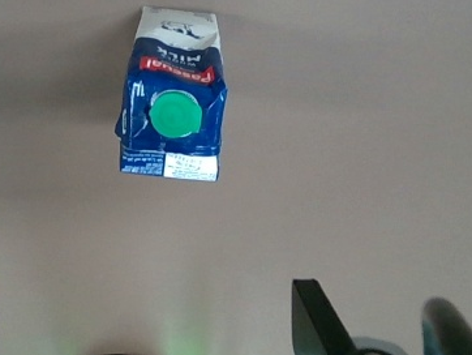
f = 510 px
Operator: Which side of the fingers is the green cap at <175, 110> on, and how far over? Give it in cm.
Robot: 1.2 centimetres right
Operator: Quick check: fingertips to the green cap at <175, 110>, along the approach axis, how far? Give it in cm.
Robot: 18.4 centimetres
